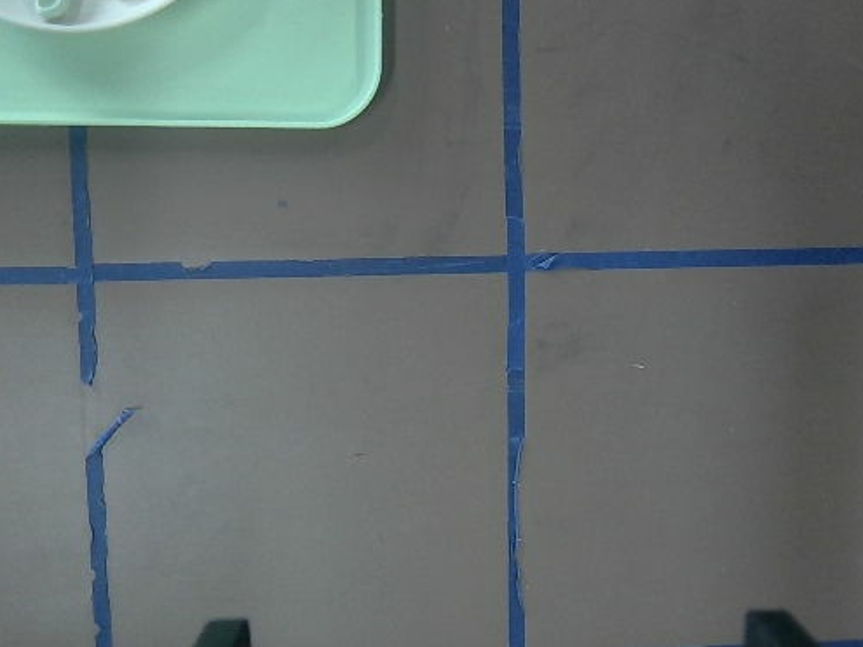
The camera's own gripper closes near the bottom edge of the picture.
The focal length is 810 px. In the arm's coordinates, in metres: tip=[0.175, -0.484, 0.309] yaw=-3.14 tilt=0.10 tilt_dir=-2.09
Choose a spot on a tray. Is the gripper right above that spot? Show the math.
Tray: at (272, 44)
Where the gripper would land: (432, 431)
Error right in the picture: about -0.086 m
Error up in the picture: about 0.220 m
Picture right, in the arm's axes = (cos(yaw), sin(yaw)) = (cos(-3.14), sin(-3.14)) = (-1.000, -0.002)
Picture up, in the arm's axes = (-sin(yaw), cos(yaw)) = (0.002, -1.000)
Move = error right * picture right + error up * picture up = -0.086 * (-1.000, -0.002) + 0.220 * (0.002, -1.000) = (0.086, -0.220) m
Goal = tip + move = (0.175, -0.484) + (0.086, -0.220) = (0.261, -0.704) m
Length of the move = sqrt(0.086^2 + (-0.220)^2) = 0.236 m
Lined up (within 0.02 m)? 0.236 >= 0.02, so no
